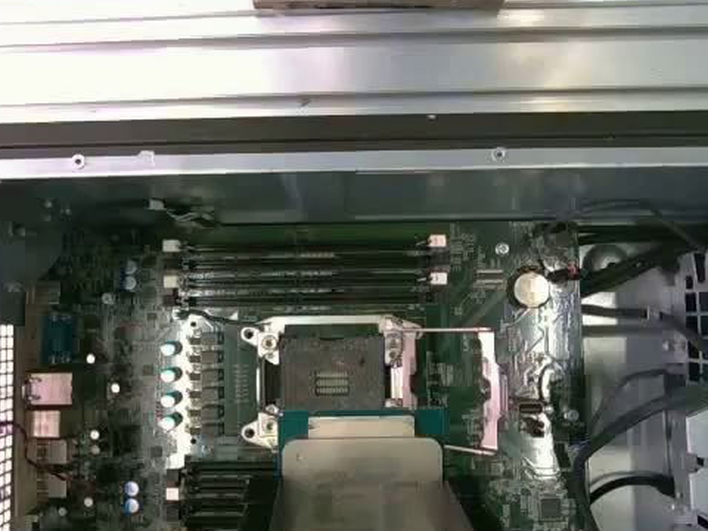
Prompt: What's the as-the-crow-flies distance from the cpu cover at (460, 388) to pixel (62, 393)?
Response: About 21.6 cm

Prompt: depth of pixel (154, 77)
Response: About 37.1 cm

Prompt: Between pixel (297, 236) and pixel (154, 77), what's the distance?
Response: About 14.5 cm

